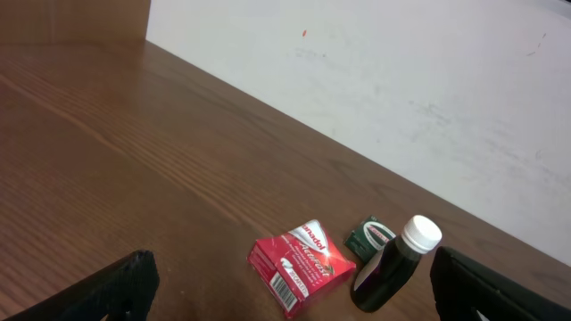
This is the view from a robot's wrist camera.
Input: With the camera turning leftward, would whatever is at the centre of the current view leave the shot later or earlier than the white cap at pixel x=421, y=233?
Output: Later.
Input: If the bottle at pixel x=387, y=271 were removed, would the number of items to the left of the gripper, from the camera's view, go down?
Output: No.
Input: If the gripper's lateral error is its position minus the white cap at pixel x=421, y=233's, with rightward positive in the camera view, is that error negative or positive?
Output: Negative.
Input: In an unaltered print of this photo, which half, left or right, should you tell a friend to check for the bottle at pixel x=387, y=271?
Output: Right.
